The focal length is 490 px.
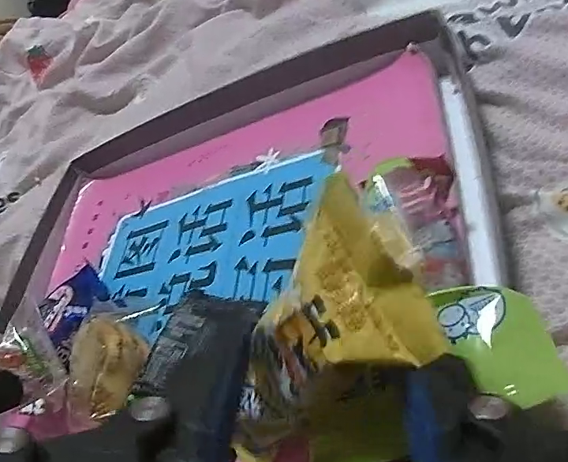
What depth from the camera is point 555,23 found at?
0.198 m

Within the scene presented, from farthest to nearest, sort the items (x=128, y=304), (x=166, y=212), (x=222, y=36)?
(x=222, y=36)
(x=166, y=212)
(x=128, y=304)

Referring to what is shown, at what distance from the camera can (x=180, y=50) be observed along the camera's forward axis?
43.7 centimetres

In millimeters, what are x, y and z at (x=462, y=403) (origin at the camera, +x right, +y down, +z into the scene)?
(30, 30, 75)

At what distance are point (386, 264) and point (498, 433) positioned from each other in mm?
34

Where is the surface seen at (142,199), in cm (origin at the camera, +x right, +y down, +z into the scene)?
(-9.8, -2.1, 32.6)

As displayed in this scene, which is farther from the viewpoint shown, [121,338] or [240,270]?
[240,270]

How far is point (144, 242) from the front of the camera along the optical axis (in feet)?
0.964

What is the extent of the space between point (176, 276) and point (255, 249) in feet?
0.167

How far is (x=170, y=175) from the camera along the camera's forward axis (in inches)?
12.71

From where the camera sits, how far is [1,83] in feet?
2.194

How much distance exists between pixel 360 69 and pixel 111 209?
0.663ft

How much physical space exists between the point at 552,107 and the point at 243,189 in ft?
0.550

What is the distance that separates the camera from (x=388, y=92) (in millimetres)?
249

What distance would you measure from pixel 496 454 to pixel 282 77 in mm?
258

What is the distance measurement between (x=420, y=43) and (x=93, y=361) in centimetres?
23.2

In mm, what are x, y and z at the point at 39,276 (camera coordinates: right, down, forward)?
(-178, 36, 320)

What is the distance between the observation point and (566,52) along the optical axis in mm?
189

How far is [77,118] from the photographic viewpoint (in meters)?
0.475

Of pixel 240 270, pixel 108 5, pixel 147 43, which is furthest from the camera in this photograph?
pixel 108 5

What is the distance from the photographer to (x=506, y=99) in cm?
20.4

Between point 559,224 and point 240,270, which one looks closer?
point 559,224

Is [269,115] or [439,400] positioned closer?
[439,400]
